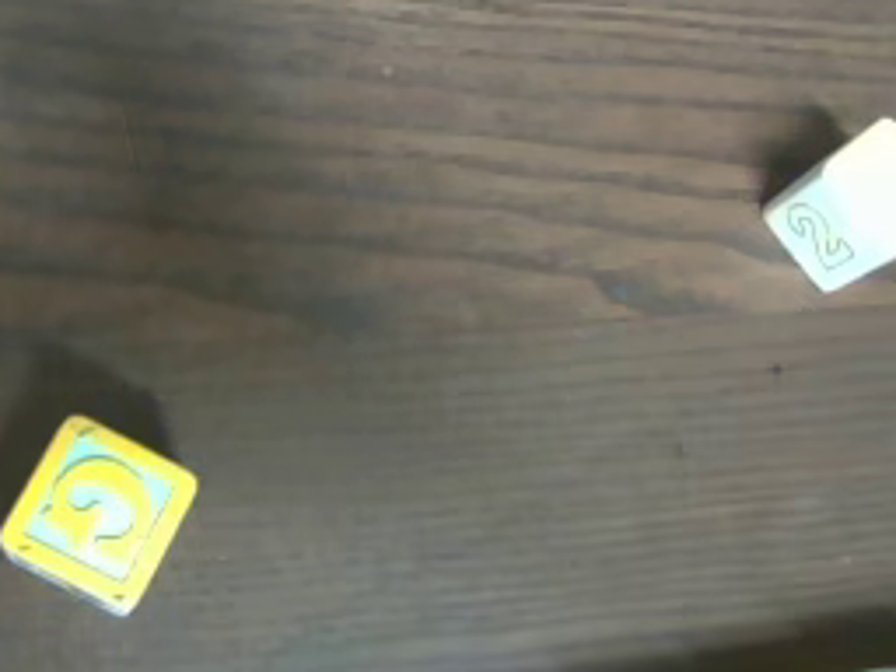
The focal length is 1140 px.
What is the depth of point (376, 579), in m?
0.266
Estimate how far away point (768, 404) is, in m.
0.302
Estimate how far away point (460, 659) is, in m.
0.265
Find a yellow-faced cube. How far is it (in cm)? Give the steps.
Position in the image: (103, 509)
Edges: (63, 583), (133, 442)
Apparent size = sqrt((133 - 63)^2 + (583 - 442)^2) = 157 px
Actual size ≈ 3.1 cm
Depth = focal length * actual size / apparent size = 1140 * 3.1 / 157 = 22.5 cm
